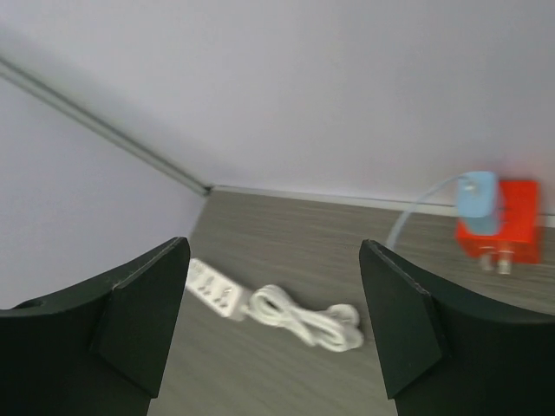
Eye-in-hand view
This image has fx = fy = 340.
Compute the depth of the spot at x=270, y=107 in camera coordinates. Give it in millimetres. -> About 352 mm.
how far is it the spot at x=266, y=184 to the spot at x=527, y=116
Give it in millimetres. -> My estimate is 408 mm.
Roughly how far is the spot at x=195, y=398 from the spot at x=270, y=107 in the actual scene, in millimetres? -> Somewhere around 429 mm.
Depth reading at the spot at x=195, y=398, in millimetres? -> It's about 499 mm away.
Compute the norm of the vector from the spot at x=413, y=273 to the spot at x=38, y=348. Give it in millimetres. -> Around 94 mm, point to point.
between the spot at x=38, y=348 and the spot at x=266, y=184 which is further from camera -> The spot at x=266, y=184 is further.
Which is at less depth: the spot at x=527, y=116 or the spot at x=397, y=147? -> I'd say the spot at x=527, y=116.
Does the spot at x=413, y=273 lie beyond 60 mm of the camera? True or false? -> True
